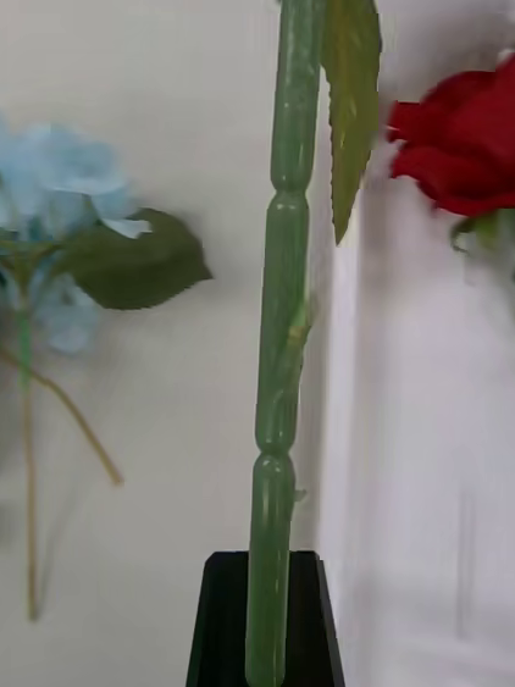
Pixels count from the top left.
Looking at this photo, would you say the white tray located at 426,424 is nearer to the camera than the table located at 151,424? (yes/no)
Yes.
